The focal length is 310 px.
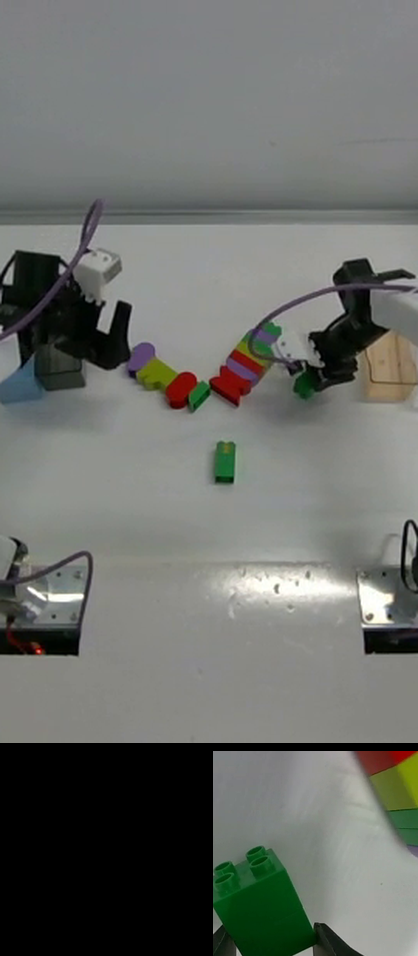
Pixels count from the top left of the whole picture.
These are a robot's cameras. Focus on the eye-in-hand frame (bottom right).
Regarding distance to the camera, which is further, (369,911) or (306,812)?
(369,911)

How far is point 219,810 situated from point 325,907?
0.08m

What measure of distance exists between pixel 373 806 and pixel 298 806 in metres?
0.04

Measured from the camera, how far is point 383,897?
0.18 meters

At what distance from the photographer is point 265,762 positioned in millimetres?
151

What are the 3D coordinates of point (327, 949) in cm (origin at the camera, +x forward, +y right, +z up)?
(11.2, 0.5, -3.6)

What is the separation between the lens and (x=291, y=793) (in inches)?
6.16

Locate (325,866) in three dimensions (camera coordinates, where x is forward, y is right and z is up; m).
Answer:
(0.169, 0.005, -0.007)

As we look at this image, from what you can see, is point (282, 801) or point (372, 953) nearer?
point (282, 801)

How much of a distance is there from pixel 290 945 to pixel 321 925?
0.067 feet

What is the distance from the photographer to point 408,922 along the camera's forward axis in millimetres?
188

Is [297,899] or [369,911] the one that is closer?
[297,899]

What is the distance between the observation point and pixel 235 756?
0.481 ft

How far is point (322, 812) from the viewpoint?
0.16 m

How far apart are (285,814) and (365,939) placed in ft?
0.29

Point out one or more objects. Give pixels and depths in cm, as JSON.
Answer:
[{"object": "small green brick", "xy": [259, 900], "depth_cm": 11.8}]

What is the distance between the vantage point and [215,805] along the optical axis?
0.487 feet

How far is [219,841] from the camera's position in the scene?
152 mm
